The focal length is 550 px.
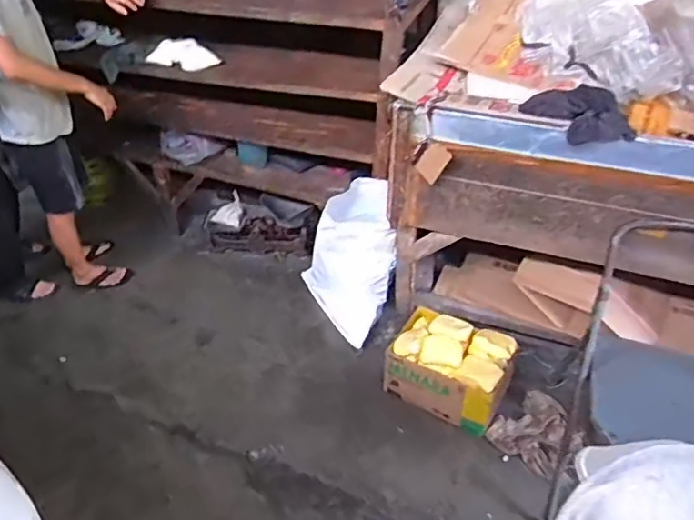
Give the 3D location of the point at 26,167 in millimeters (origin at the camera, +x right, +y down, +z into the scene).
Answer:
(-1134, -327, 1884)

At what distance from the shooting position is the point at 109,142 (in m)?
2.382

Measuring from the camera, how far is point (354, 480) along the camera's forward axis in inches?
65.03

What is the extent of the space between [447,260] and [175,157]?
4.097ft

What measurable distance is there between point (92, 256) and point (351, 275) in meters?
1.253

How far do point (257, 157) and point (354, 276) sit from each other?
668mm

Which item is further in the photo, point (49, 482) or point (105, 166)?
point (105, 166)

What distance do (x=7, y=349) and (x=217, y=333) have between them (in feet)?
2.598

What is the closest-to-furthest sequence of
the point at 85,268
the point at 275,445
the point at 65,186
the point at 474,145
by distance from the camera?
the point at 474,145, the point at 275,445, the point at 65,186, the point at 85,268

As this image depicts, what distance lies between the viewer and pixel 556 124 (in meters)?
1.384

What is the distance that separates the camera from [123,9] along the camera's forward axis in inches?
70.77

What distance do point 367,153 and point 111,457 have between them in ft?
4.407

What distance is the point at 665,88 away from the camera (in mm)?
1547

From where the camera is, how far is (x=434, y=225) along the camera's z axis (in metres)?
1.720

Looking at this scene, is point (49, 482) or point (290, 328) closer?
point (49, 482)

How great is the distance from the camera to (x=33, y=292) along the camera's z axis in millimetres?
2261

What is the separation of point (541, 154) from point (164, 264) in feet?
5.523

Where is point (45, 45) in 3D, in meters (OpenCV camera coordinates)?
(-1.034, -0.734, 1.826)

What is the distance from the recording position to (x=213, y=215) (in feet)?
7.865

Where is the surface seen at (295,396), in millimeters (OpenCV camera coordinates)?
(-175, 460, 1841)

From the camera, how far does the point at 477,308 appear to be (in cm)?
199.8

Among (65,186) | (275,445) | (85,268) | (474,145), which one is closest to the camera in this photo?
(474,145)

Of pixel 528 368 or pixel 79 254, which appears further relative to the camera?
pixel 79 254
